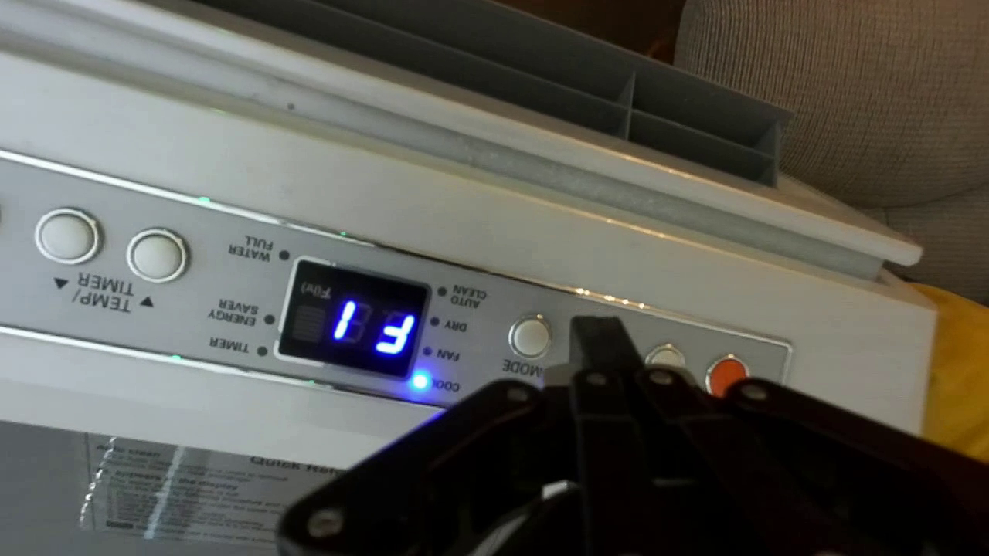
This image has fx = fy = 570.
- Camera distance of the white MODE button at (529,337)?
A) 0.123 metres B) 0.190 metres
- B
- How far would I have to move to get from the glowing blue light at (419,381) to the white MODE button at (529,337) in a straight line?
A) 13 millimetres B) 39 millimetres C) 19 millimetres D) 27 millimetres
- B
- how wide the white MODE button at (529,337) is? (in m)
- 0.014 metres
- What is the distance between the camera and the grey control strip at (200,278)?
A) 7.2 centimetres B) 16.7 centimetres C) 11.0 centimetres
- B
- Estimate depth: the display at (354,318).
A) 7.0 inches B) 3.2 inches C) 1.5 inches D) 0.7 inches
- A
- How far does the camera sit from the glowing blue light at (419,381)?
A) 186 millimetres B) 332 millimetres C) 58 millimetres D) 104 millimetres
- A
